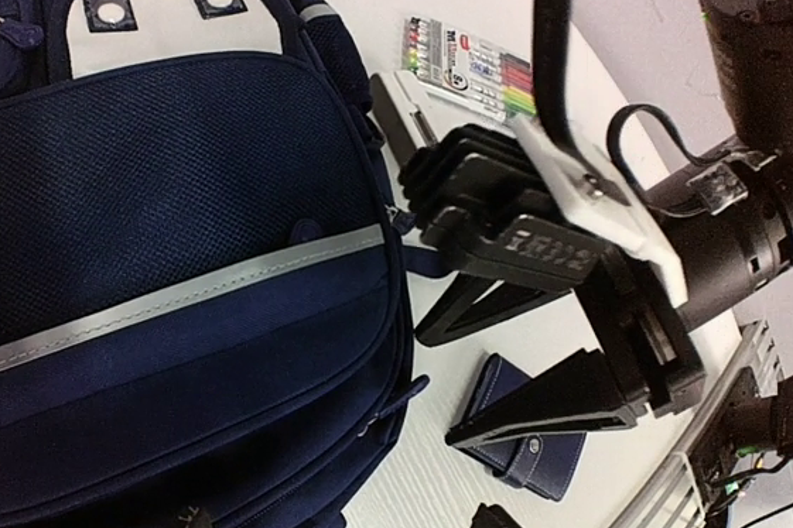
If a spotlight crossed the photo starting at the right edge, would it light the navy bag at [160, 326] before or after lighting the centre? After
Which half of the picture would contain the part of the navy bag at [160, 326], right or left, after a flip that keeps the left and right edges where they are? Left
